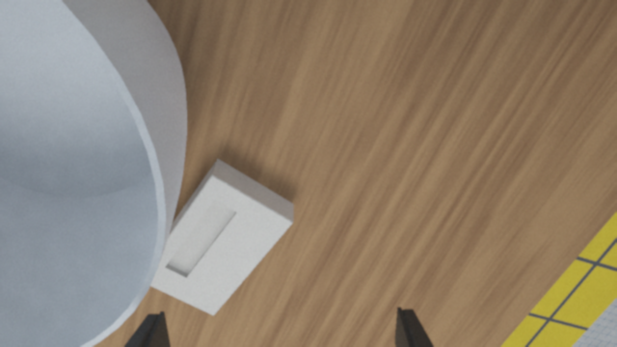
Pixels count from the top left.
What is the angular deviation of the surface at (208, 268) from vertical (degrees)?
90
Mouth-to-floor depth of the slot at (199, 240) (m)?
0.003
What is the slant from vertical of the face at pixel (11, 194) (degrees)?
14
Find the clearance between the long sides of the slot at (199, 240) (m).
0.013
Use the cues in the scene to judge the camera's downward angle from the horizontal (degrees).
62
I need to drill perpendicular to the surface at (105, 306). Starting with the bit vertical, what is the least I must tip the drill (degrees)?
86
